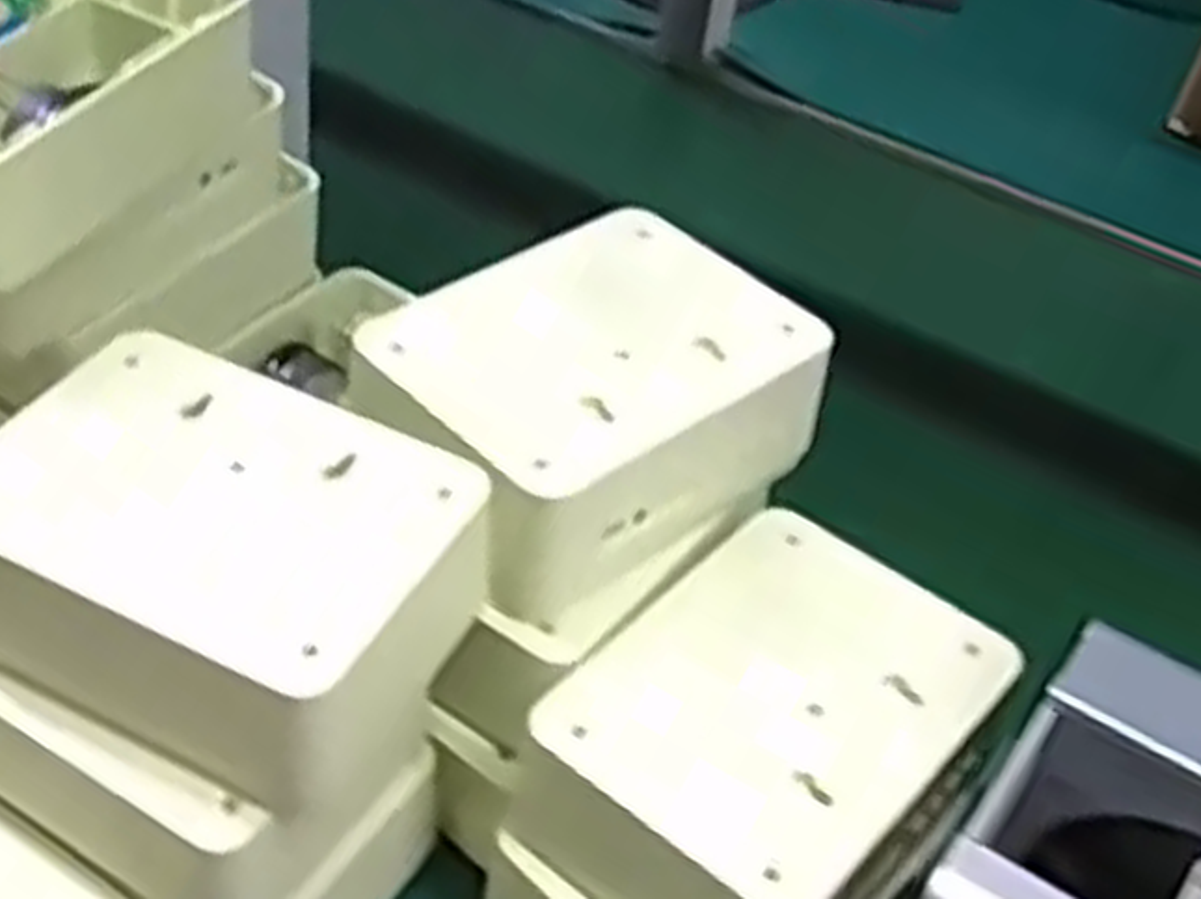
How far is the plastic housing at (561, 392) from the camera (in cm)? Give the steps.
Endpoints: (489, 559), (831, 333)
True span ≈ 14.1 cm
Span in pixels = sqrt((831 - 489)^2 + (559 - 333)^2) = 410 px
Focal length ≈ 1480 px
Distance = focal length * true span / span in pixels = 1480 * 14.1 / 410 = 50.9 cm
